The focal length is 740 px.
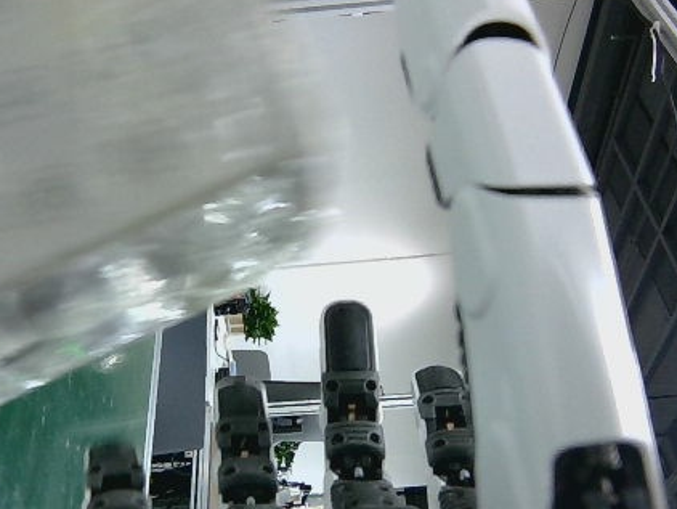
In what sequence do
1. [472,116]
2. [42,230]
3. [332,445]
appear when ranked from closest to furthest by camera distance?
[472,116] < [42,230] < [332,445]

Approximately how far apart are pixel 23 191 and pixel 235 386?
0.384 feet

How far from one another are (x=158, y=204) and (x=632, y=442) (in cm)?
10.6

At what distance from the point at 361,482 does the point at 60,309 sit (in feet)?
0.298

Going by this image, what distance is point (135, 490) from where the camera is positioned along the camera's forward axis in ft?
0.694

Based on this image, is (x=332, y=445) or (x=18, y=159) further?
(x=332, y=445)

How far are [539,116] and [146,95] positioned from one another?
0.304ft

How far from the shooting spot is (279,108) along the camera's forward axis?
0.157m

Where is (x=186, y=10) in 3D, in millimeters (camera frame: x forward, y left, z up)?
(162, 33, 52)

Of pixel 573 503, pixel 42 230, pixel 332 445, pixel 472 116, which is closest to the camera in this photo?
pixel 573 503

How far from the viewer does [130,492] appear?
0.209m

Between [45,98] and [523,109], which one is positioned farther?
[45,98]

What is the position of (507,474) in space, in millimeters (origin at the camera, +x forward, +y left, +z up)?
(78, -18, -23)

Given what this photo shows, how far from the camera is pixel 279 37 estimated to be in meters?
0.162

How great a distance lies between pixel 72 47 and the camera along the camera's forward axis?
16.0 centimetres

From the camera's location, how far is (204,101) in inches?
6.19

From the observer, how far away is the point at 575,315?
8.0 cm

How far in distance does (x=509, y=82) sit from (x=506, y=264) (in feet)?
0.080

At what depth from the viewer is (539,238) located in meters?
0.085

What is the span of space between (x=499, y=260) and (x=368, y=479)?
5.12 inches

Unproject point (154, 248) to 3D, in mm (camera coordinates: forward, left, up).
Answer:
(163, 41, 1)

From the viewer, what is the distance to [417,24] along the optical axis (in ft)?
0.354

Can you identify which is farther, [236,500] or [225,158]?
[236,500]
